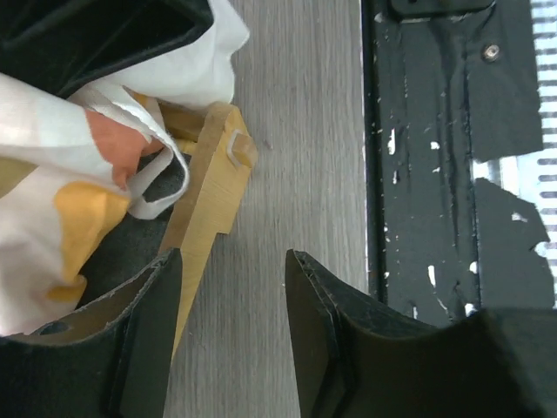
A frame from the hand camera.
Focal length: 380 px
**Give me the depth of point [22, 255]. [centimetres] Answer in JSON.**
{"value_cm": 11.3}

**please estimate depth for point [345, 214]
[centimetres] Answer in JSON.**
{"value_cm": 27.1}

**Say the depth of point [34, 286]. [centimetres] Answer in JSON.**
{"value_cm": 11.9}

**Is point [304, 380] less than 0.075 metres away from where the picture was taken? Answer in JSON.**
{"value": false}

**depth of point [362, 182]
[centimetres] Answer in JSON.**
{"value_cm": 27.2}

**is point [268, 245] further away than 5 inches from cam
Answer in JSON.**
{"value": true}

